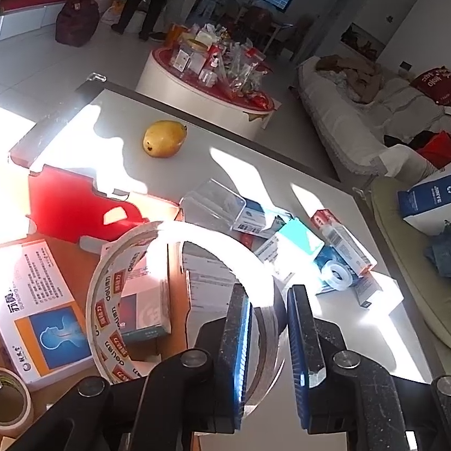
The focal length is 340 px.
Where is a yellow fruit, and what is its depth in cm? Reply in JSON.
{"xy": [162, 138], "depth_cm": 50.1}
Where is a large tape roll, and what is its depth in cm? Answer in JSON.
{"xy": [107, 310], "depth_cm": 14.1}
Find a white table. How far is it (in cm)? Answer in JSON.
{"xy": [362, 328], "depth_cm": 46.8}
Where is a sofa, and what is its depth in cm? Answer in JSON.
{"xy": [361, 119], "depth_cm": 246.6}
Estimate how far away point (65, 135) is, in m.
0.440
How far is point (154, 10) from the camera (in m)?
2.760
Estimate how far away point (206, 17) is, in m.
5.097
